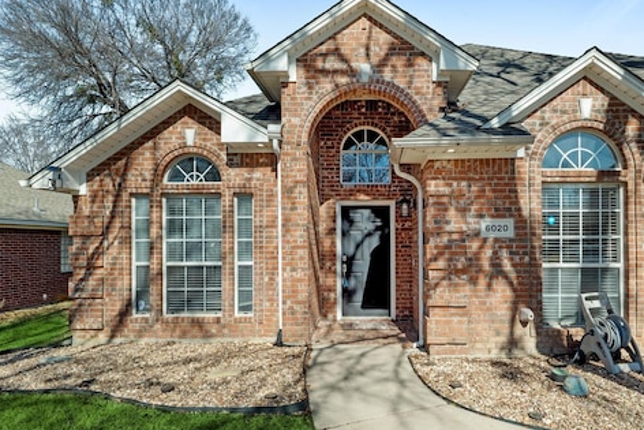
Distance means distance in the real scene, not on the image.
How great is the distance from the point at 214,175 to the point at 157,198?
1.09m

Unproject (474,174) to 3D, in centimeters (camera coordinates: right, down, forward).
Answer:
(235, -63, 598)

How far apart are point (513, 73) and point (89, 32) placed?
16.8 meters

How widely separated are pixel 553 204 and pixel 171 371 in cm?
619

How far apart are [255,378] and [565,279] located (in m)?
4.85

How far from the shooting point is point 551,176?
5.90 meters

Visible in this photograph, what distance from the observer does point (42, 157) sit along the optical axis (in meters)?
28.1

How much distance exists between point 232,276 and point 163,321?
4.91 feet

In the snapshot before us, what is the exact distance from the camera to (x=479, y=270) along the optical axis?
5.88m

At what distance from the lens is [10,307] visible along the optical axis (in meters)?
12.1

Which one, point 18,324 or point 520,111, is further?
point 18,324

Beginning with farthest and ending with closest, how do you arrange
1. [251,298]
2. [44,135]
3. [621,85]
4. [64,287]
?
[44,135] → [64,287] → [251,298] → [621,85]

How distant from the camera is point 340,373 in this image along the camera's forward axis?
5.36 meters

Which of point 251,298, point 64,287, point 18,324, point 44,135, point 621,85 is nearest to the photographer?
point 621,85

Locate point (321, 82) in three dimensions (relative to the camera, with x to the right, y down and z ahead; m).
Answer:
(0.02, -2.27, 7.08)

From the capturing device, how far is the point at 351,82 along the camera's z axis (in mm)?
7008

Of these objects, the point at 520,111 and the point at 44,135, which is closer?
the point at 520,111

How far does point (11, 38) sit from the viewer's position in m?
16.9

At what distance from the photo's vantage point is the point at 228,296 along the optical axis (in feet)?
24.1

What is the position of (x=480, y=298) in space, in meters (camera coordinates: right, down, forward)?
(2.44, 1.28, 5.87)

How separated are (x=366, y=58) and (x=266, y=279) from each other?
421 cm

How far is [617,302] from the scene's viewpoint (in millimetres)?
5775

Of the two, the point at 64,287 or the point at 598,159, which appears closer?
the point at 598,159
